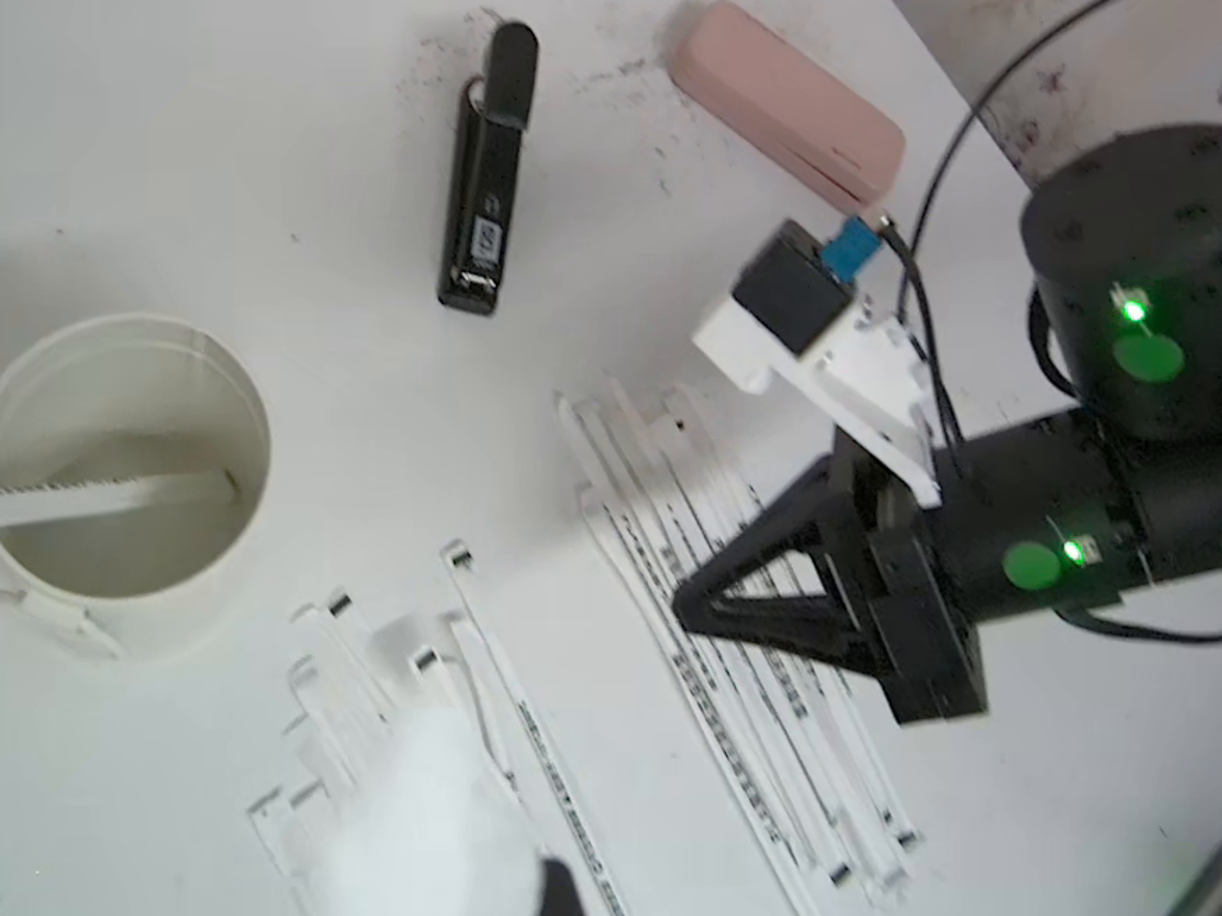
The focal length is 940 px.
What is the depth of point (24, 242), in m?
0.442
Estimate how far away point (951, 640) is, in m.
0.287
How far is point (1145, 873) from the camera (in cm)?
50.6
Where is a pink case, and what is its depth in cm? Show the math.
Location: (813, 124)
Endpoints: (687, 34), (891, 184)
Size in the image = √((891 - 687)² + (184 - 34)²) = 253 px
Real size ≈ 16.3 cm
Depth = focal length × real size / size in the image = 940 × 16.3 / 253 = 60.6 cm
